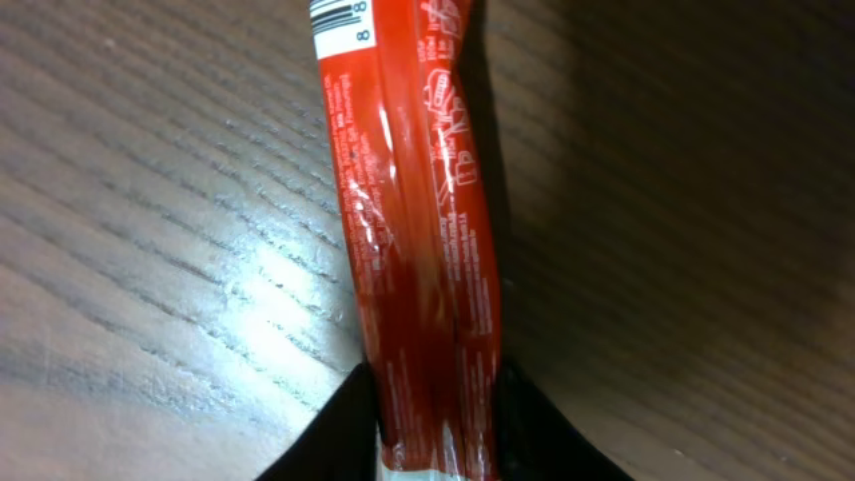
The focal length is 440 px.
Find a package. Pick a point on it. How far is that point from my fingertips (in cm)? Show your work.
Where the fingertips would meet: at (422, 397), depth ≈ 9.5 cm
Package: at (388, 40), depth ≈ 7.5 cm
Forward = object depth - fingertip depth = 7.5 - 9.5 = -2.0 cm
Right of the fingertips ≈ -0.6 cm
Down from the fingertips ≈ -6.9 cm
Total distance = sqrt(forward^2 + right^2 + down^2) = sqrt((-2.0)^2 + (-0.6)^2 + (-6.9)^2) = 7.2 cm
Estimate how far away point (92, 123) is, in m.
0.085
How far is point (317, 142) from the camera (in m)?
0.086
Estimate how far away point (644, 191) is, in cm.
8.8
